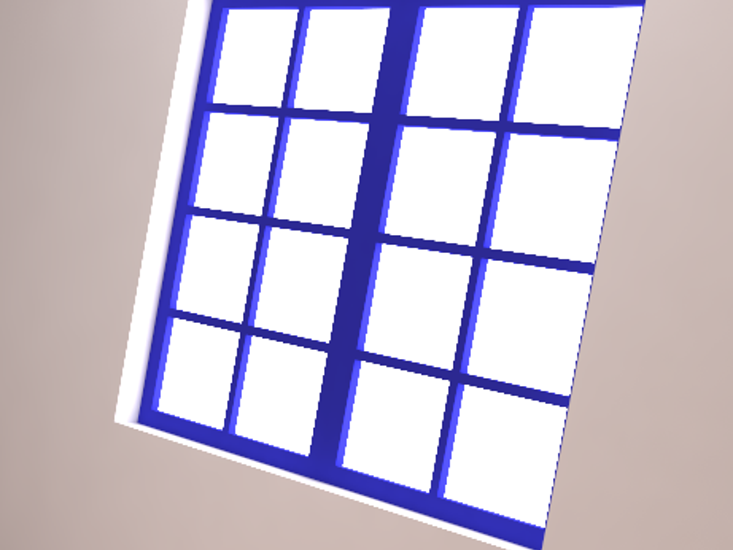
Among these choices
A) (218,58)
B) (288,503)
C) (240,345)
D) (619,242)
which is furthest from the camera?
(218,58)

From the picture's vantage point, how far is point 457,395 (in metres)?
3.73

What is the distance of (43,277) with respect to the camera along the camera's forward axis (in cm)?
490

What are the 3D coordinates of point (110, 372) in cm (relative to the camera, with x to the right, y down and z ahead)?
(-83, 32, 458)

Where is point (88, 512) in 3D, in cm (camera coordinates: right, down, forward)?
(-91, 78, 457)

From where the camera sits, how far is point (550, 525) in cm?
335

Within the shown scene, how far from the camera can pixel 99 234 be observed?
4716 millimetres

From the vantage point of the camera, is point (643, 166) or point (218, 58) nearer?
point (643, 166)

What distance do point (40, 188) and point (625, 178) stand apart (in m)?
2.40

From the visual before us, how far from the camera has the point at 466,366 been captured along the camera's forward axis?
374 centimetres

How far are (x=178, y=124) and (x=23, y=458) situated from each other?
1.29 m

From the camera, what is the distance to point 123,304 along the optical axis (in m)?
4.58

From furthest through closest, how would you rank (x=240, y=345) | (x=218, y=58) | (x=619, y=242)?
(x=218, y=58) > (x=240, y=345) > (x=619, y=242)

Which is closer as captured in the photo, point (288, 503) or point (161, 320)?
point (288, 503)

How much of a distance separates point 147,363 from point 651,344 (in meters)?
1.94

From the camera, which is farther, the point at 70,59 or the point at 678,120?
the point at 70,59

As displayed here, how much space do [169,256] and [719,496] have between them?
216 centimetres

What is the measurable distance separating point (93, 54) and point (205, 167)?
60 centimetres

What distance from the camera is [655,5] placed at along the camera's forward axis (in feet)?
11.0

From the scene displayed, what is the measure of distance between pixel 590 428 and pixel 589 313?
27 centimetres

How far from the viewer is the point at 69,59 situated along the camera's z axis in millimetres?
4962

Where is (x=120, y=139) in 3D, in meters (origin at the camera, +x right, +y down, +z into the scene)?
(-0.82, -0.45, 4.71)

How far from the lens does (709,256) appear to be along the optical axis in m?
3.17
